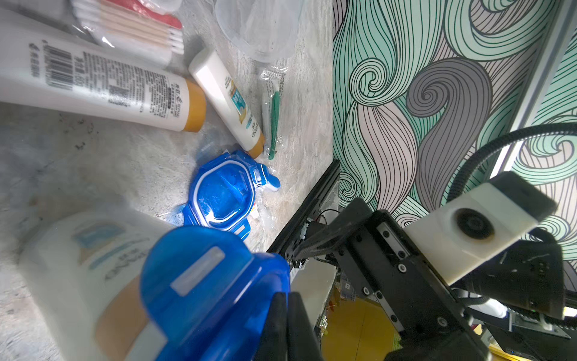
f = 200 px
> Compute the x-y correction (gripper frame, no approach) needed to point the gripper at the white bottle seen at (209, 72).
1) left: 6.9 cm, down: 9.0 cm
2) right: 6.9 cm, up: 9.0 cm
3) right: 6.9 cm, down: 9.0 cm
4) left: 6.9 cm, up: 9.0 cm
4
> Teleop check — nudging the hand 20 cm forward, would it still be short of the blue lid seen at (227, 179)?
1) Yes
2) No
2
> How far do the fingertips need to slide left or right to match up with the blue lid seen at (227, 179)?
1) left: 6.7 cm
2) right: 6.7 cm
1
> How far does the hand have to reach forward to get level with the white bottle seen at (209, 72)?
1) 14.7 cm
2) 10.0 cm
1
